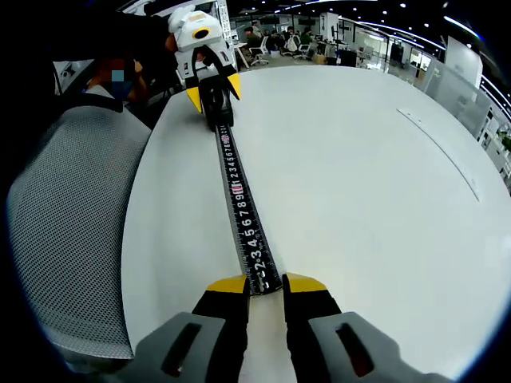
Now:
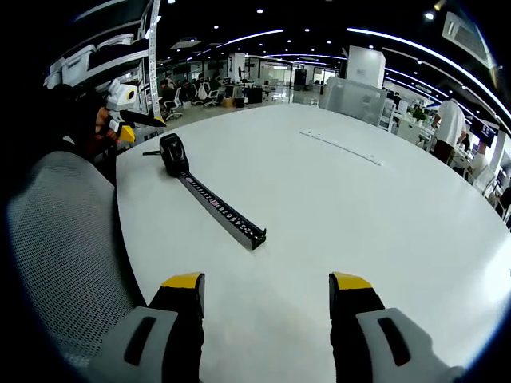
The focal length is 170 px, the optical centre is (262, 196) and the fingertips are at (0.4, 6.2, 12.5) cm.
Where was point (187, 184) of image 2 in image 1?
[219, 145]
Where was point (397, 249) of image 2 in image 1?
out of view
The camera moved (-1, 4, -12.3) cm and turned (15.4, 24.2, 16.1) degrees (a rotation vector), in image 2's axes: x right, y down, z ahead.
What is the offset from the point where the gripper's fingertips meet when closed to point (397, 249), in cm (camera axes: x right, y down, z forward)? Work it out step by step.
In image 1: out of view, so can't triangulate
Estimated depth ≈ 19.7 cm
Right of the camera ≈ 21.5 cm
Down from the camera ≈ 8.5 cm
From the fingertips = (right, down, depth) - fingertips = (21.5, 8.5, 19.7) - (0.4, 6.2, 12.5) = (21.1, 2.3, 7.2) cm
Would closing now pinch that exact spot? no
